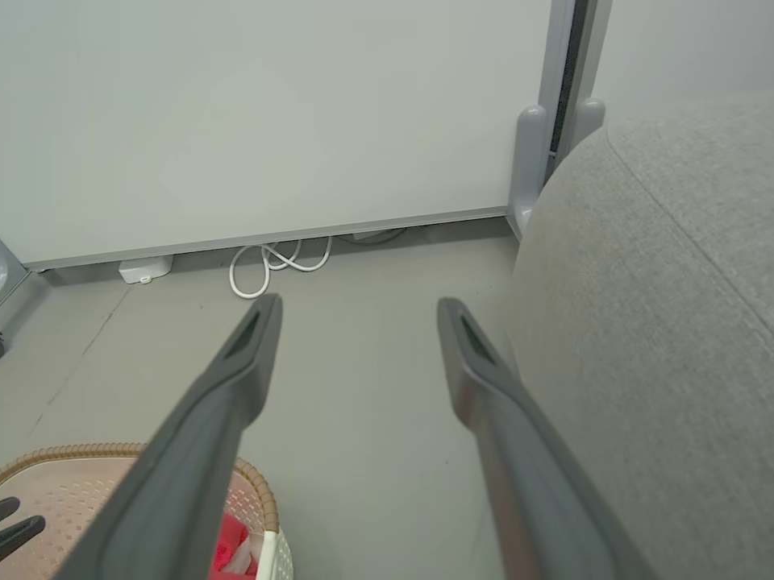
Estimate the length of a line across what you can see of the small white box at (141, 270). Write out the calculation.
Physical size ~ 9.5 cm
Opposite edges: (120, 273), (170, 267)
Apparent size = sqrt((170 - 120)**2 + (273 - 267)**2) = 50 px
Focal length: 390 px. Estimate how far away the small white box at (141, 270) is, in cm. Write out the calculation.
Depth = focal length * physical size / apparent size = 390 * 9.5 / 50 = 74.1 cm
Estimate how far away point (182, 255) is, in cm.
82.9
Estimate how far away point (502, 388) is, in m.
0.075
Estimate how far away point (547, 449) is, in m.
0.064
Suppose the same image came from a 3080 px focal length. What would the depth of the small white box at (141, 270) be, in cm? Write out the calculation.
Depth = focal length * physical size / apparent size = 3080 * 9.5 / 50 = 585.2 cm
